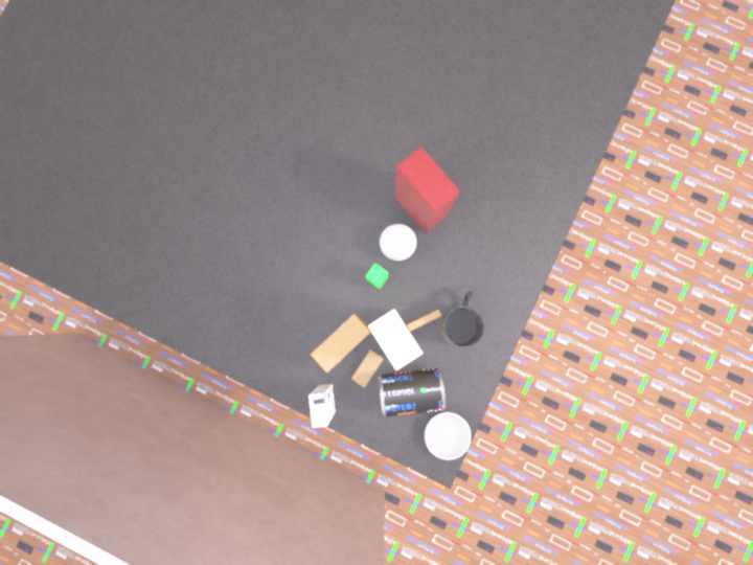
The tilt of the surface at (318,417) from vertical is 90 degrees.
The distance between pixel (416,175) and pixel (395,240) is 14 centimeters.
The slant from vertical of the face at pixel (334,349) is 90 degrees.
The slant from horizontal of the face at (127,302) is 0 degrees.
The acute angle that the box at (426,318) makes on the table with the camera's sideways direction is 26 degrees.
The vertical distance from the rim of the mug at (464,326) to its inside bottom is 6 centimeters.
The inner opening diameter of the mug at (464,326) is 7 centimeters.
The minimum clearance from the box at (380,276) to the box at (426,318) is 8 centimeters.
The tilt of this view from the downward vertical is 5 degrees.
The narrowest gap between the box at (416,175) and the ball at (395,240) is 2 centimeters.
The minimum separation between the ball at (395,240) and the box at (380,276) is 3 centimeters.
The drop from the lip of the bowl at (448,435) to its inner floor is 2 centimeters.
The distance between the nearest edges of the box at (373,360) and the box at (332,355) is 2 centimeters.
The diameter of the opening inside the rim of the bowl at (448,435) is 8 centimeters.
